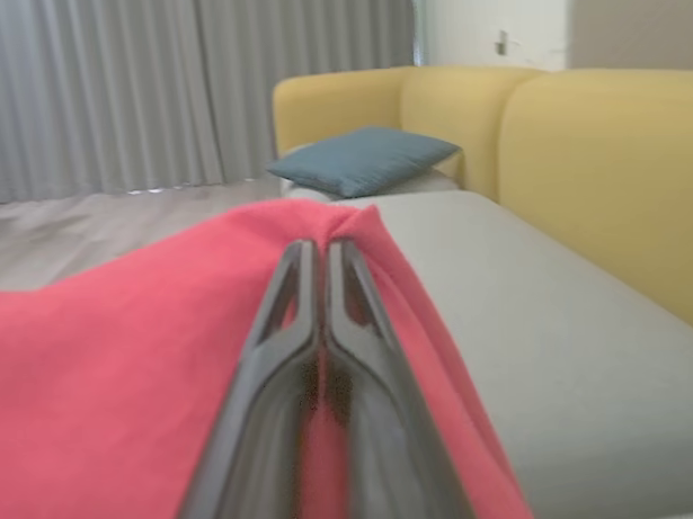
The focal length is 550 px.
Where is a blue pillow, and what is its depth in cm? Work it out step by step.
Position in the image: (370, 159)
Endpoints: (296, 182), (441, 139)
Apparent span = √((441 − 296)² + (182 − 139)²) = 151 px
Physical span ≈ 49.9 cm
Distance = focal length × physical span / apparent span = 550 × 49.9 / 151 = 181.8 cm
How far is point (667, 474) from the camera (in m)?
0.579
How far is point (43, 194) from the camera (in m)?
3.694
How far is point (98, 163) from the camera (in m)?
3.671
